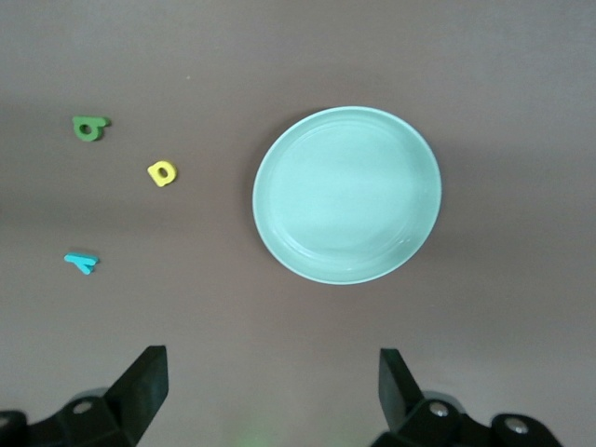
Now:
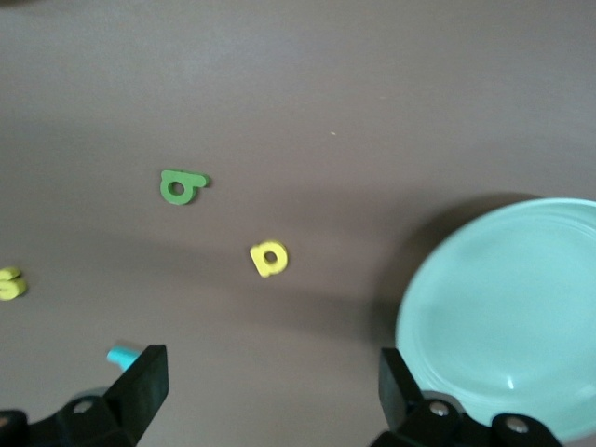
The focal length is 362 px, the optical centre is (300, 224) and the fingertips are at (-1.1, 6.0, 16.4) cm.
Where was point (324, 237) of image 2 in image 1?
[198, 153]
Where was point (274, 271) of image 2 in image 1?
[168, 181]
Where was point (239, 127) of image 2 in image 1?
[121, 79]
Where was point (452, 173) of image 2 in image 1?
[276, 97]
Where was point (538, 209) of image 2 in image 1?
[332, 116]
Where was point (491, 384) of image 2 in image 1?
[340, 248]
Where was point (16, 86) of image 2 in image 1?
out of view
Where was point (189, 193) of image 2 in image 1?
[95, 131]
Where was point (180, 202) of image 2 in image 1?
[90, 139]
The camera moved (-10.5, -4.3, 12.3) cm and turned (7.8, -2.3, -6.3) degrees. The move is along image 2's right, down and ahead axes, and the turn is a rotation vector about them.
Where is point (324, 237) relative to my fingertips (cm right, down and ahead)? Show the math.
Match in image 1: (198, 153)
Lens distortion: small
Corrected for the turn = (198, 153) rotated by (-7.8, 2.3, 6.3) degrees = (221, 194)
Shift in x = 221 - 324 = -103 px
Pixels from centre = 221 - 300 = -79 px
Depth = (focal length * move right - pixels from centre * move ahead) / shift = (362 * (-10.5) - (-79) * 12.3) / (-103) = (-3801 - (-971.7)) / (-103) = -2829.3 / (-103) = 27.5 cm
Right of the camera = (x - centre x) * depth / focal length = (324 - 300) * 27.5 / 362 = 1.8 cm
Down from the camera = (y - centre y) * depth / focal length = (237 - 224) * 27.5 / 362 = 1.0 cm
Offset = (right, down, depth) - fingertips = (1.8, 1.0, 27.5) - (-1.1, 6.0, 16.4) = (2.9, -5.0, 11.1) cm
Between the fingers? no
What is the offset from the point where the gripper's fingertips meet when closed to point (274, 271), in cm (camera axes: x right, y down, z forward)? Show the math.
Match in image 1: (168, 181)
Lens distortion: small
Corrected for the turn = (168, 181) rotated by (-7.8, 2.3, 6.3) degrees = (188, 218)
Shift in x = 188 - 274 = -86 px
Pixels from centre = 188 - 300 = -112 px
Depth = (focal length * move right - pixels from centre * move ahead) / shift = (362 * (-10.5) - (-112) * 12.3) / (-86) = (-3801 - (-1377.6)) / (-86) = -2423.4 / (-86) = 28.2 cm
Right of the camera = (x - centre x) * depth / focal length = (274 - 300) * 28.2 / 362 = -2.0 cm
Down from the camera = (y - centre y) * depth / focal length = (271 - 224) * 28.2 / 362 = 3.7 cm
Offset = (right, down, depth) - fingertips = (-2.0, 3.7, 28.2) - (-1.1, 6.0, 16.4) = (-0.9, -2.3, 11.8) cm
Between the fingers? no
